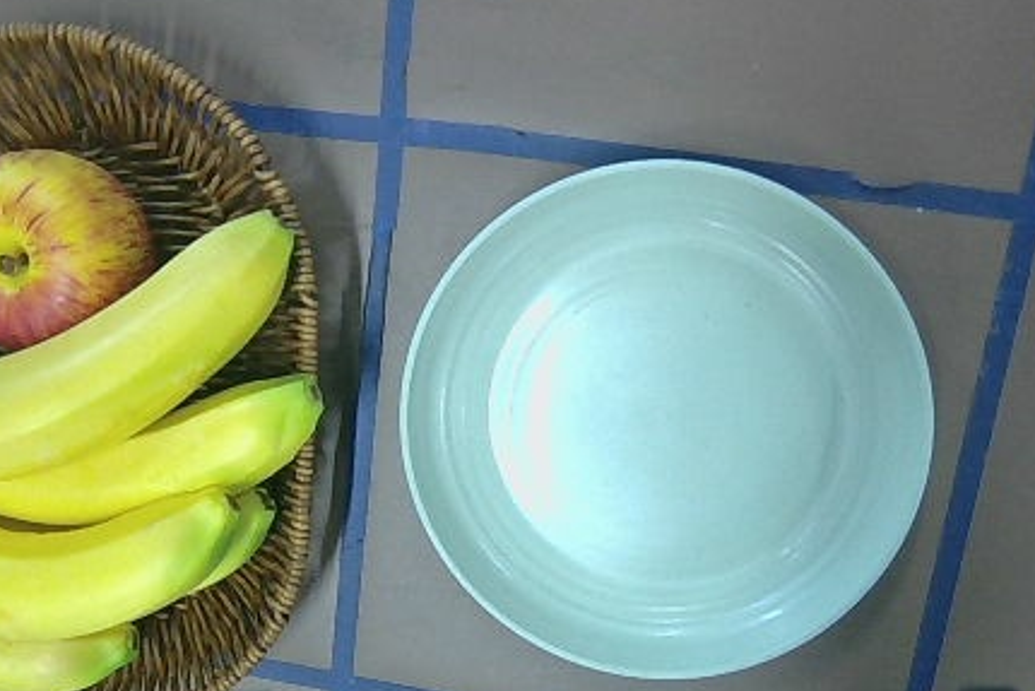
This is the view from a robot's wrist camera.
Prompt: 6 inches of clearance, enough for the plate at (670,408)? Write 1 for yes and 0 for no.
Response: 0

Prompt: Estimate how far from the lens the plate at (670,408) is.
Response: 43.4 centimetres.

